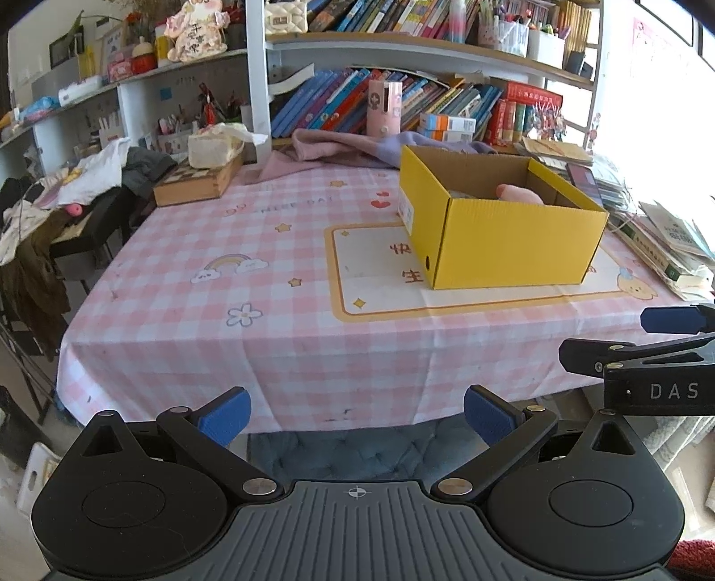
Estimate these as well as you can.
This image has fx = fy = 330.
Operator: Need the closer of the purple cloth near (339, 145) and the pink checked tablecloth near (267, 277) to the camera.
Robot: the pink checked tablecloth
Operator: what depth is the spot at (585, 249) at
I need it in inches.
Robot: The spot at (585, 249) sits about 14.5in away.
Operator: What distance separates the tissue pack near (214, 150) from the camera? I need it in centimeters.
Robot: It's roughly 57.0cm from the lens.
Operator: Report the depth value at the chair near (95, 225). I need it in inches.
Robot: The chair near (95, 225) sits about 20.5in away.
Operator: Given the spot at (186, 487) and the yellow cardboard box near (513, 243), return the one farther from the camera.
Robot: The yellow cardboard box near (513, 243) is the farther one.
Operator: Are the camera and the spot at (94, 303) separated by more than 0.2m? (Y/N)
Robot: Y
